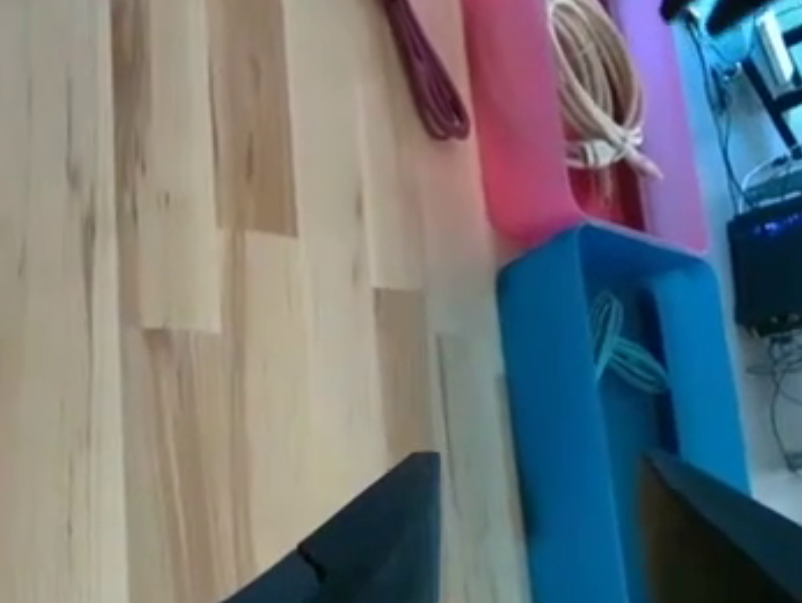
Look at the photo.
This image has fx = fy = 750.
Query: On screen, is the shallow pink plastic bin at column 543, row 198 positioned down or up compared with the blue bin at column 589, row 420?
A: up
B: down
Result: A
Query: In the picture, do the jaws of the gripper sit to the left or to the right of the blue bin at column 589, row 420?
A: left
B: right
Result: A
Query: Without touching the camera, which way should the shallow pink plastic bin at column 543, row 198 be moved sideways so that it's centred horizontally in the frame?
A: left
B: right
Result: A
